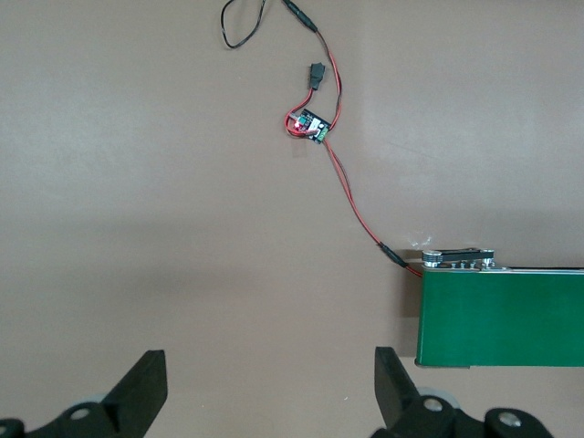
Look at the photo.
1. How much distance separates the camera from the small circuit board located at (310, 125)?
54.5 centimeters
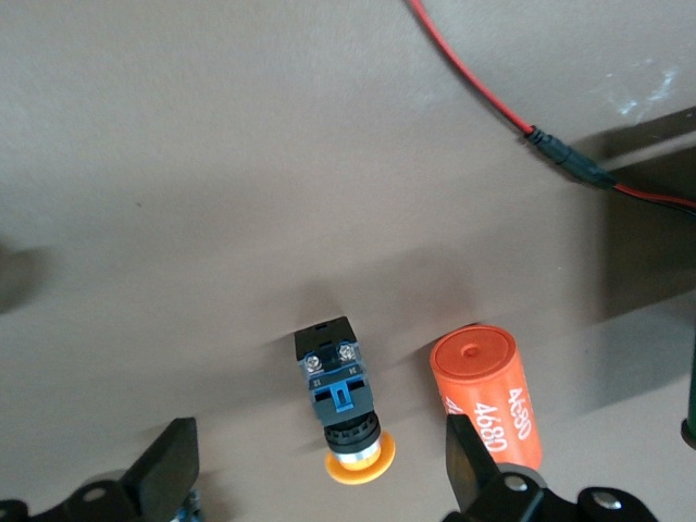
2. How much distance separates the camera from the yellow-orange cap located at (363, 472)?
21.7 centimeters
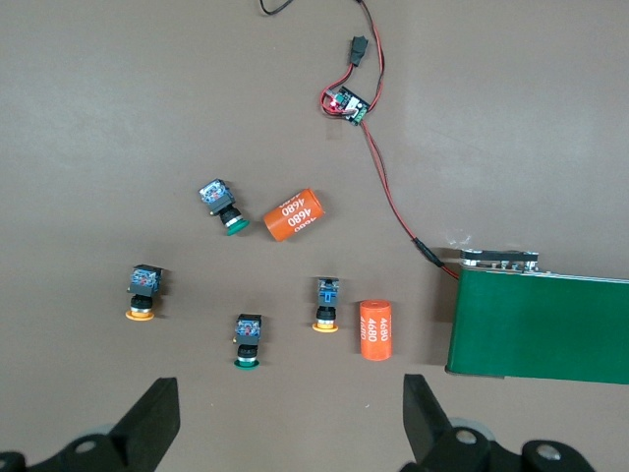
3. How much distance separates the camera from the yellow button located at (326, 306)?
55.6 centimeters
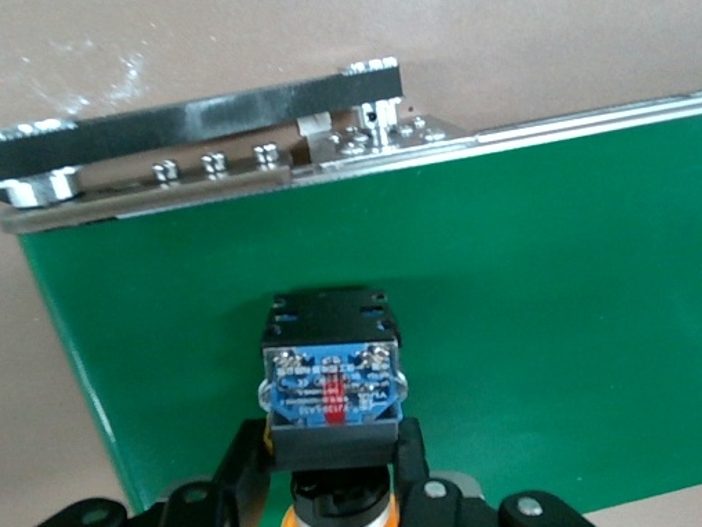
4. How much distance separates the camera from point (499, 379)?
18.0 centimeters
